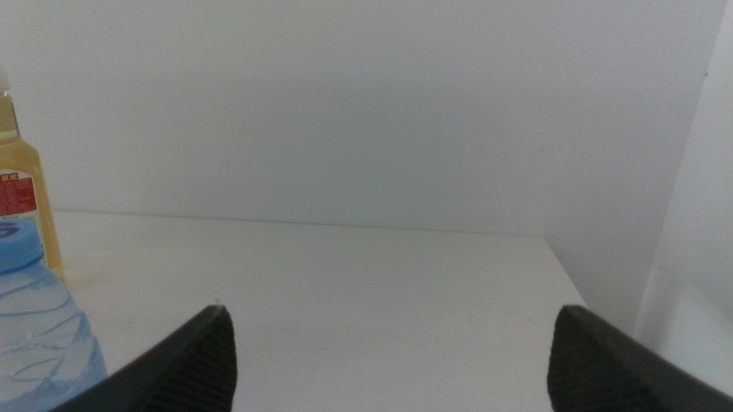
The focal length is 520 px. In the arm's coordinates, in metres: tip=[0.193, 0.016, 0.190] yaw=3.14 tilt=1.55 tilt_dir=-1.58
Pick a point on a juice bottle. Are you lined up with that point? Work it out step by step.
Juice bottle: at (23, 196)
Spot straight below the gripper: below the image
Error right in the image: about -0.268 m
Error up in the image: about 0.281 m
Image right, in the arm's axes = (cos(yaw), sin(yaw)) = (cos(3.14), sin(3.14)) = (-1.000, 0.002)
Image up, in the arm's axes = (-sin(yaw), cos(yaw)) = (-0.002, -1.000)
Move = error right * image right + error up * image up = -0.268 * (-1.000, 0.002) + 0.281 * (-0.002, -1.000) = (0.267, -0.282) m
New position = tip + move = (0.193, 0.016) + (0.267, -0.282) = (0.460, -0.266) m
Distance to move = sqrt(0.267^2 + (-0.282)^2) = 0.388 m
Lined up (within 0.02 m)? 0.388 >= 0.02, so no
